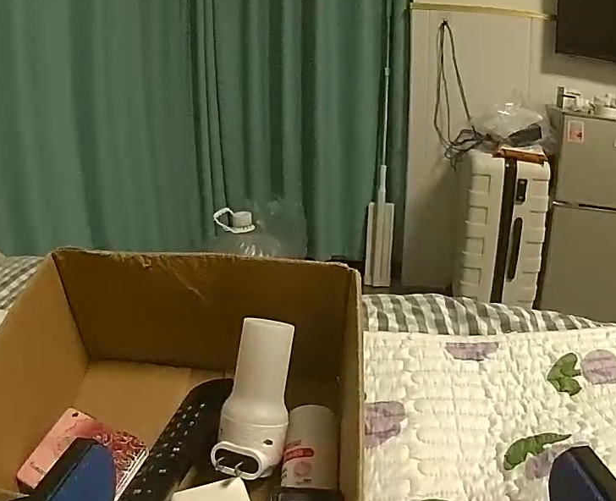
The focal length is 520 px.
- Camera distance of the point at column 387, row 228?
- around 2.18 meters
- Camera distance of the point at column 163, row 181?
- around 2.04 meters
- Camera distance of the point at column 248, row 74?
- around 2.15 meters
- Camera distance of the point at column 277, row 352?
- around 0.31 meters
- Camera distance of the point at column 263, row 195?
- around 2.31 meters
- Camera distance of the point at column 549, row 254?
- around 1.60 meters
- Quick sanity check: the point at column 433, row 35 more than 1 meter out from the camera? Yes or no?
- yes
- Not the pixel distance, the real one: how far is the point at column 263, row 195 from the point at column 549, row 254?
- around 1.25 meters
